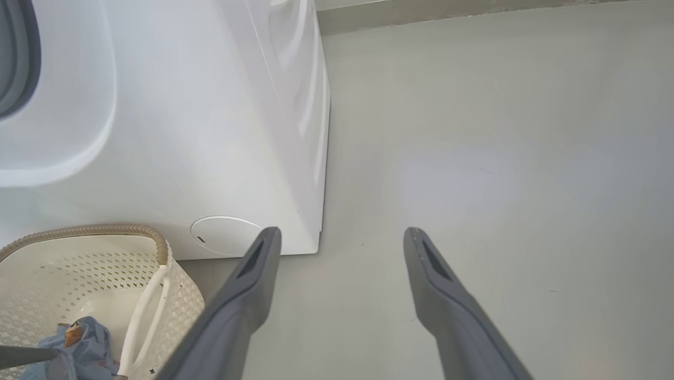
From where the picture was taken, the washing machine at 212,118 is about 24.8 cm away.
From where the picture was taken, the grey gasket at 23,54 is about 22.4 cm away.
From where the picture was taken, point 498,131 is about 56.2 cm away.
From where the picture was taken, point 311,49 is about 46.5 cm away.
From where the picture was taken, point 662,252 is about 38.5 cm away.
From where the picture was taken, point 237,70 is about 21.6 cm away.
